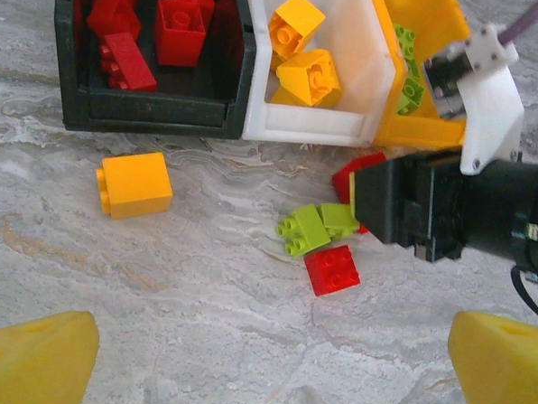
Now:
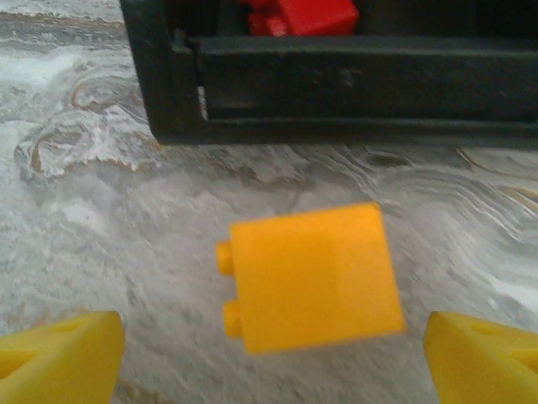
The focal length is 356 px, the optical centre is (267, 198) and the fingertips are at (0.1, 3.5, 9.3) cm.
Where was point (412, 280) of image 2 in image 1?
[185, 195]
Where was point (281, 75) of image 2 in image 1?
[122, 104]
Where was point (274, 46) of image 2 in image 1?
[121, 93]
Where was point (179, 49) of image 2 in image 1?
[81, 91]
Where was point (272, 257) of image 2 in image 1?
[121, 170]
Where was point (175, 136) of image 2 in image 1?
[76, 126]
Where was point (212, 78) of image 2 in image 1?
[94, 103]
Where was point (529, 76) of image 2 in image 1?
[214, 111]
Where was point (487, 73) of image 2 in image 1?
[200, 108]
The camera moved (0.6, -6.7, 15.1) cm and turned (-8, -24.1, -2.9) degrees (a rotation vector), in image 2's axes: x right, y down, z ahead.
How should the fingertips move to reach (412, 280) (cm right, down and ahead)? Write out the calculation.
Same point in image 1: (185, 195)
Lens distortion: small
Corrected for the turn = (185, 195) rotated by (8, 24.1, 2.9) degrees = (339, 144)
Disparity in y = 144 − 280 = -136 px
Pixels from centre = 144 − 198 = -54 px
Depth = (focal length × move down − pixels from centre × move ahead) ÷ disparity = (356 × (-6.7) − (-54) × 15.1) ÷ (-136) = (-2385.2 − (-815.4)) ÷ (-136) = -1569.8 ÷ (-136) = 11.5 cm
Right of the camera = (x − centre x) × depth ÷ focal length = (412 − 267) × 11.5 ÷ 356 = 4.7 cm
Down from the camera = (y − centre y) × depth ÷ focal length = (280 − 198) × 11.5 ÷ 356 = 2.6 cm
From the fingertips = (right, down, depth) − fingertips = (4.7, 2.6, 11.5) − (0.1, 3.5, 9.3) = (4.6, -0.9, 2.2) cm
Between the fingers? no
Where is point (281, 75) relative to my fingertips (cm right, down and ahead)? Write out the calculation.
Same point in image 1: (122, 104)
Lens distortion: small, but the point shifts too little to triangulate reliably
Depth by eye ≈ 8.8 cm
Right of the camera = (x − centre x) × depth ÷ focal length = (281 − 267) × 8.8 ÷ 356 = 0.3 cm
Down from the camera = (y − centre y) × depth ÷ focal length = (75 − 198) × 8.8 ÷ 356 = -3.0 cm
From the fingertips = (right, down, depth) − fingertips = (0.3, -3.0, 8.8) − (0.1, 3.5, 9.3) = (0.2, -6.5, -0.5) cm
Between the fingers? no
